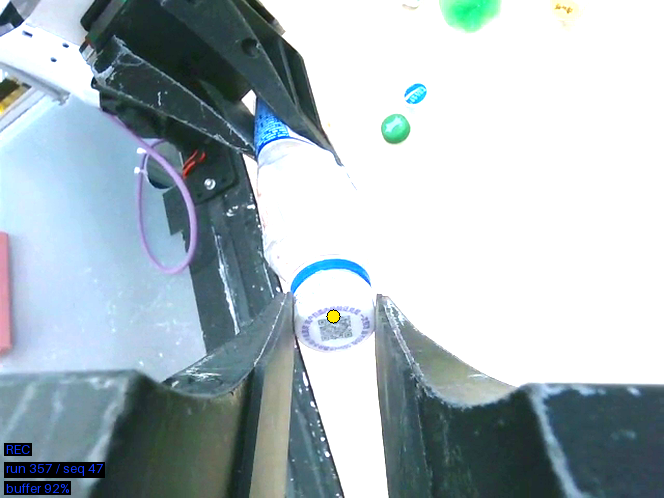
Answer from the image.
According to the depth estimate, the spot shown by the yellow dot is 14 centimeters from the camera.
